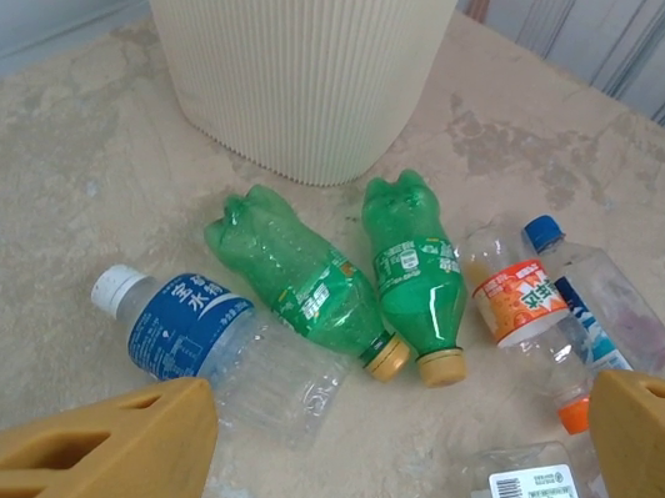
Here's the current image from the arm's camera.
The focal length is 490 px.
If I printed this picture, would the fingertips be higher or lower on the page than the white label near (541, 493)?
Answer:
higher
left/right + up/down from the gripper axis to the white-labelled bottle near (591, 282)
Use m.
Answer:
right by 0.145 metres, then down by 0.131 metres
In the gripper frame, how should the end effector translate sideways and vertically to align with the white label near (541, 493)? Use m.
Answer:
right by 0.083 metres, then down by 0.193 metres
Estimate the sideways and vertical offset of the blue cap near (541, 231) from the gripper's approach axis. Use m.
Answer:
right by 0.118 metres, then down by 0.113 metres
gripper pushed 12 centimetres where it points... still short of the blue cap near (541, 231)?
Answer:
yep
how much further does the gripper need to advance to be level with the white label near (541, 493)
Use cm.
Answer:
11.1 centimetres
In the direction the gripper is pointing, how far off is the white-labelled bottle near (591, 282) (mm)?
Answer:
235 millimetres
